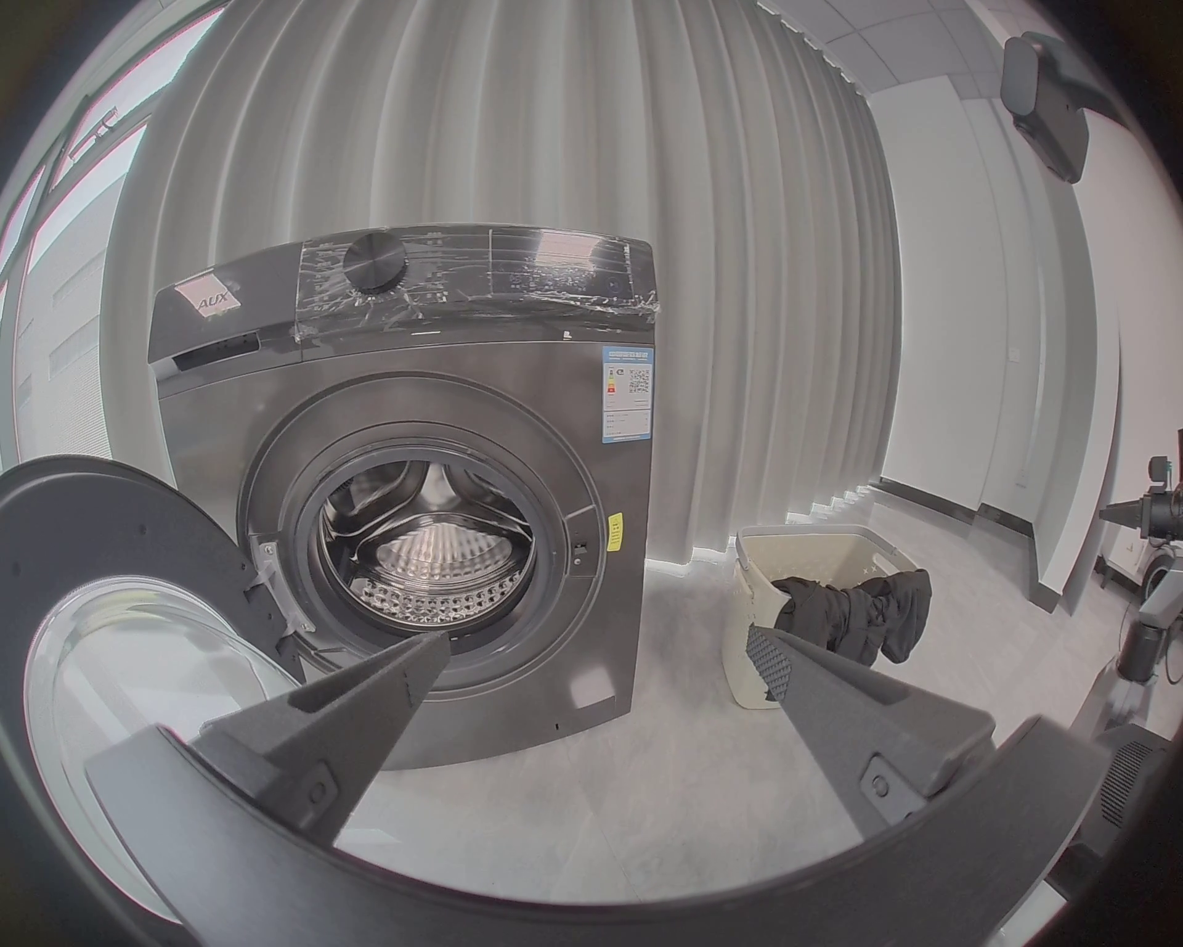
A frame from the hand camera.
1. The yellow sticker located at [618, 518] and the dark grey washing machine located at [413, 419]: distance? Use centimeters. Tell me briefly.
26.5 cm
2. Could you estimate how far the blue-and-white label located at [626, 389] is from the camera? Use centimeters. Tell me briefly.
That's 35.8 cm.
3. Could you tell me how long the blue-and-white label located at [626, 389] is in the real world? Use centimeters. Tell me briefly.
Roughly 10.6 cm at its longest.
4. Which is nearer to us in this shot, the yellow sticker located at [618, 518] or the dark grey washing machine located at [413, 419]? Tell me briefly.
Looks like the dark grey washing machine.
